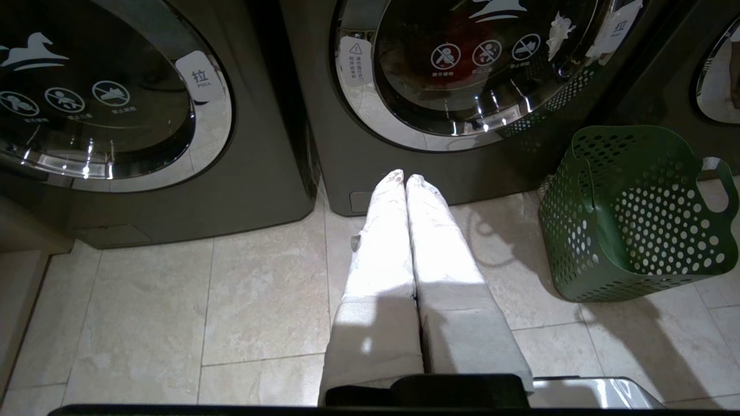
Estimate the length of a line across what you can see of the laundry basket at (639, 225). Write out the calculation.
True size ≈ 40.1 cm
Opposite edges: (638, 125), (640, 296)
Apparent size = sqrt((640 - 638)^2 + (296 - 125)^2) = 171 px
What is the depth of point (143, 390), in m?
0.942
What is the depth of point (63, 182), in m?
0.797
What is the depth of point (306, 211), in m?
1.125
